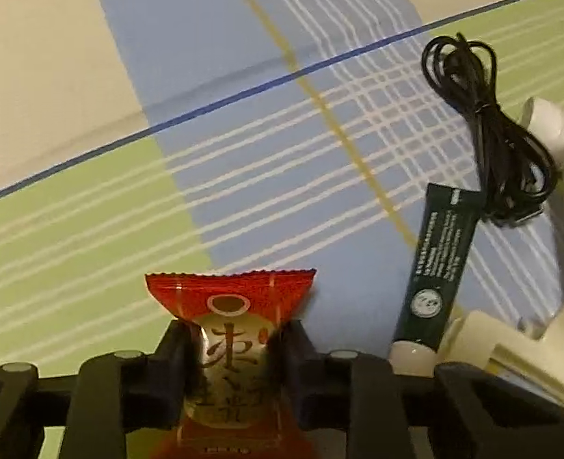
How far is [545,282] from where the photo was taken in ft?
0.604

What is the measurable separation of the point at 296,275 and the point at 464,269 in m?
0.067

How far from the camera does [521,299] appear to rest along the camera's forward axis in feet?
0.595

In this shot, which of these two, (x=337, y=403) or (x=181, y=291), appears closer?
(x=337, y=403)

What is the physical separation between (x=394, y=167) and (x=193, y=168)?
0.080 meters

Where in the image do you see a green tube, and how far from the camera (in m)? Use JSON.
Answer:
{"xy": [439, 273], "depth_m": 0.172}

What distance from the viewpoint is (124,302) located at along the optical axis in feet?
0.575

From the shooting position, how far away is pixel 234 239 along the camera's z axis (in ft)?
0.614

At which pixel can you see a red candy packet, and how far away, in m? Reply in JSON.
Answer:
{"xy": [230, 362], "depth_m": 0.135}

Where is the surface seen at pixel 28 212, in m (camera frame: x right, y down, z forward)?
(-0.101, -0.006, 0.186)

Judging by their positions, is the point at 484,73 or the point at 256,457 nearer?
the point at 256,457

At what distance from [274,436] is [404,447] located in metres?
0.072

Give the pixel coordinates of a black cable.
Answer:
(493,130)

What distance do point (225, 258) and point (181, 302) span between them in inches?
1.73

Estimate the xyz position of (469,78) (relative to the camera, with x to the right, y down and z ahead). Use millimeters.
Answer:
(82, -64, 204)

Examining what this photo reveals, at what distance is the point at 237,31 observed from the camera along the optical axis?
22.5cm

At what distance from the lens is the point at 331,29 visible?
229mm

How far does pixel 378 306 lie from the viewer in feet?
0.589

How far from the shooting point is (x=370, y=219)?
193 mm

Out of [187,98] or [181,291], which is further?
[187,98]
